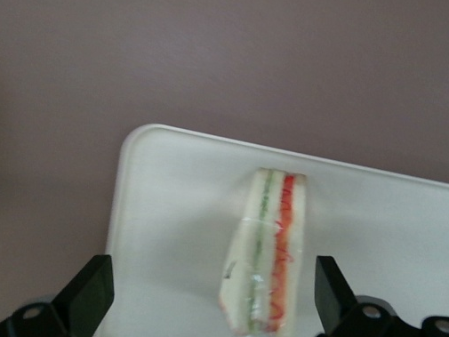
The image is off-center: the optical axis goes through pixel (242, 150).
Operator: What are the coordinates, in centimeters, of the wrapped sandwich in a camera-centered frame with axes x right, y down, z forward?
Robot: (2.0, 8.6, 27.7)
